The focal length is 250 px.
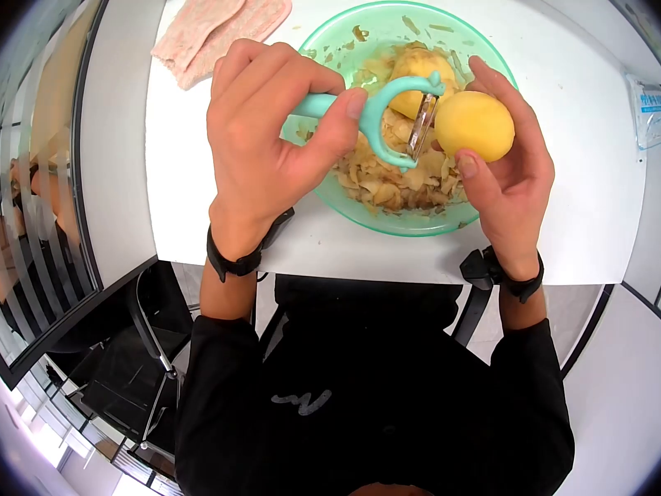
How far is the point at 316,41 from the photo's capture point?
0.166 meters

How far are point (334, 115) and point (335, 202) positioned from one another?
0.362ft

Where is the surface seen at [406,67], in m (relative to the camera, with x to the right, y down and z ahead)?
(0.071, -0.170, 0.186)

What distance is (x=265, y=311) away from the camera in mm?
1224

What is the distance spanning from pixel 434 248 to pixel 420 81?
0.234m

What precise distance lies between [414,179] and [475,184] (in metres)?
0.111

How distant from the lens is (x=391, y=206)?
240 millimetres

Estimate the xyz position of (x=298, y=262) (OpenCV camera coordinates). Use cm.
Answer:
(-4.2, 1.9, 33.2)

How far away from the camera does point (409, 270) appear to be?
1.053ft

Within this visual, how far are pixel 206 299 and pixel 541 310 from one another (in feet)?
1.525

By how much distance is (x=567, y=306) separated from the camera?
1033mm

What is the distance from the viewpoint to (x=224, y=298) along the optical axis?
11.44 inches

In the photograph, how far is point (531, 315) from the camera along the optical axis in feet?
0.827

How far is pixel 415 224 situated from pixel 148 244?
381mm

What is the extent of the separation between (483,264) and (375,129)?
192 millimetres

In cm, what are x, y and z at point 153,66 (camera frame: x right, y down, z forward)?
(-27.2, -27.5, 23.7)

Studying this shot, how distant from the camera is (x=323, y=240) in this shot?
1.044 feet

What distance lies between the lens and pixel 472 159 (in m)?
0.127
